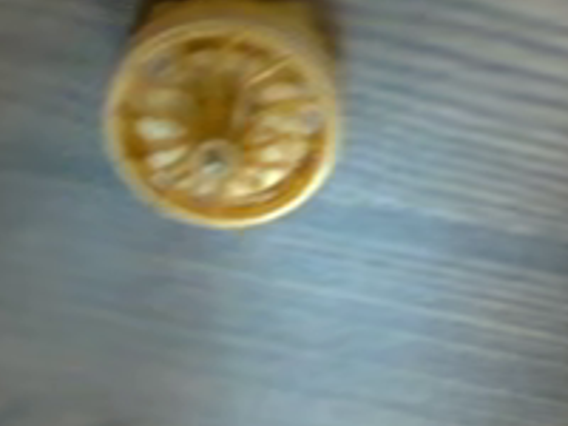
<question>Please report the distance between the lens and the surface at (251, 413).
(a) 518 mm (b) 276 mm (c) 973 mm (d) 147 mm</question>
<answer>(b) 276 mm</answer>
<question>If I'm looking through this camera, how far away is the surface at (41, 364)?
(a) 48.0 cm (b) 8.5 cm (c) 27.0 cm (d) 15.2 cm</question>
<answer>(c) 27.0 cm</answer>
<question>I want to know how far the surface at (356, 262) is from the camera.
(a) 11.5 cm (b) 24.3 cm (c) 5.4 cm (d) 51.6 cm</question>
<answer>(b) 24.3 cm</answer>
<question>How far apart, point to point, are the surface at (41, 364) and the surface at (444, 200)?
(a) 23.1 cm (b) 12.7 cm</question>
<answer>(b) 12.7 cm</answer>
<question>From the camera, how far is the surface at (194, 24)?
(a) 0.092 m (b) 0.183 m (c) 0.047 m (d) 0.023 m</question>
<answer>(b) 0.183 m</answer>
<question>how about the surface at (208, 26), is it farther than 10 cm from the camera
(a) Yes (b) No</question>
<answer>(a) Yes</answer>
